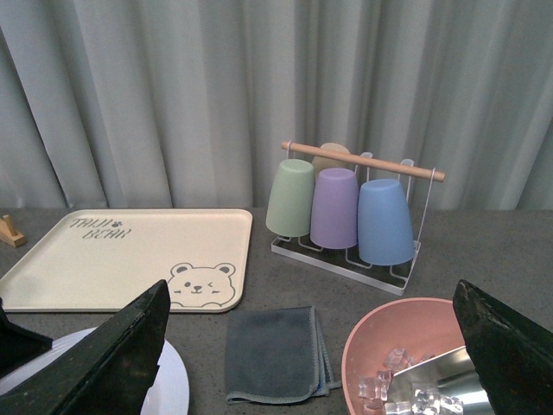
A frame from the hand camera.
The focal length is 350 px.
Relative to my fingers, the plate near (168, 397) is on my left.
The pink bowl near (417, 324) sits 33 centimeters from the gripper's fingertips.
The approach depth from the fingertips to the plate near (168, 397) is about 14 centimeters.
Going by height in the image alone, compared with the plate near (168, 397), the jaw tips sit higher.
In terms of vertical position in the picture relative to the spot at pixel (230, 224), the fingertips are further down.
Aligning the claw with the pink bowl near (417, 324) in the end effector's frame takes 15 centimeters right and 23 centimeters down.
